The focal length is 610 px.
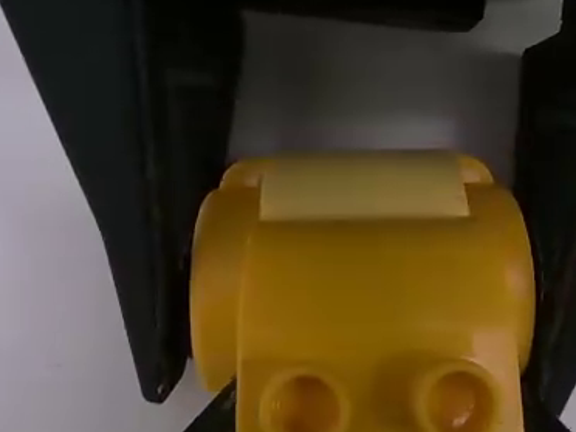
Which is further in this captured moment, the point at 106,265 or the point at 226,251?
the point at 106,265

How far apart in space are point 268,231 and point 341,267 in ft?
0.036

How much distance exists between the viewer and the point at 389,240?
74 millimetres

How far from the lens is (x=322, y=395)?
0.067 m

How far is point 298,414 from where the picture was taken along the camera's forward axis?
0.227ft

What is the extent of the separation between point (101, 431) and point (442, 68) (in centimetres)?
10.4

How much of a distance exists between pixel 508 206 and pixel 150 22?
0.054 metres

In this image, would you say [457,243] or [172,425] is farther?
[172,425]

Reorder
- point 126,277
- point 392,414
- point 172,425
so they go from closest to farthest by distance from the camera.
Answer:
point 392,414, point 126,277, point 172,425

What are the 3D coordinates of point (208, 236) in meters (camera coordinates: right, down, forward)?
(-0.011, 0.003, 0.086)

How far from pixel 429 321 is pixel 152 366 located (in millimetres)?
52

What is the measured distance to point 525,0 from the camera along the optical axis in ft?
0.445

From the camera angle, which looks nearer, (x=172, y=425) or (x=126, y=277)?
(x=126, y=277)

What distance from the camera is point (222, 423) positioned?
7.7 cm

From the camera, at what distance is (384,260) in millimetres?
73

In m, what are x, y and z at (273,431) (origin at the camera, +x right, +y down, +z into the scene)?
(-0.001, 0.023, 0.067)

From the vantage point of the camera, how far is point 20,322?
5.11 inches

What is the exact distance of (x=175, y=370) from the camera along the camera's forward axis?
107mm

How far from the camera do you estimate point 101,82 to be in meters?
0.081

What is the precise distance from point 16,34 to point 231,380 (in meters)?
0.054

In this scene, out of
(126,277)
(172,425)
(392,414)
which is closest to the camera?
(392,414)

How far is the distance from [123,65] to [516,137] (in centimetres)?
8.6

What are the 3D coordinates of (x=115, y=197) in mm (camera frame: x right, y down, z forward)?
(-24, -3, 89)
